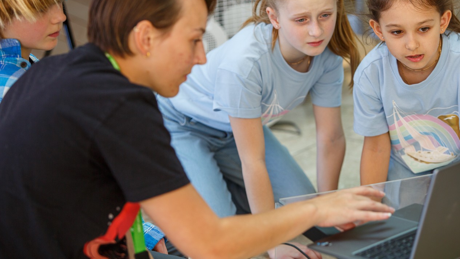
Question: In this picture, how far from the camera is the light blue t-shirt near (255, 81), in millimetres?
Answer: 1953

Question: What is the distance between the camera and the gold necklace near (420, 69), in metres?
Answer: 1.835

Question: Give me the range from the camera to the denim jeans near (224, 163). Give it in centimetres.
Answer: 219.2

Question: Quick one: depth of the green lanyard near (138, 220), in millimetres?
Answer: 1498

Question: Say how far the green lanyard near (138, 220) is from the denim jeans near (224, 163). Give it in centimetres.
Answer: 70.7

